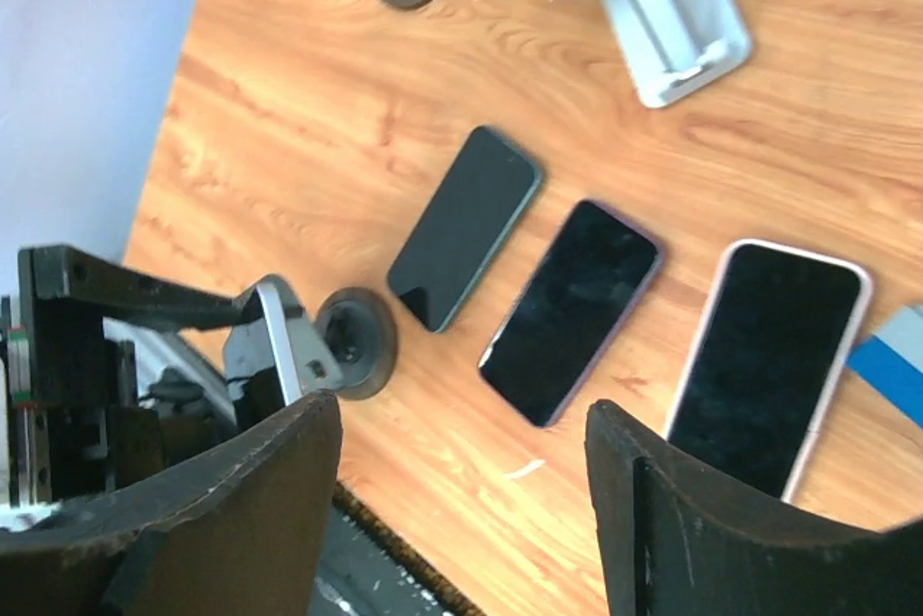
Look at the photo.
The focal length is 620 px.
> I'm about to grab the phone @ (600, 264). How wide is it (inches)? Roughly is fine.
approximately 3 in
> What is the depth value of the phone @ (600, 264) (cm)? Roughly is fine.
approximately 40 cm
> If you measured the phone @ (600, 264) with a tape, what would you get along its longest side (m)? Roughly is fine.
approximately 0.14 m
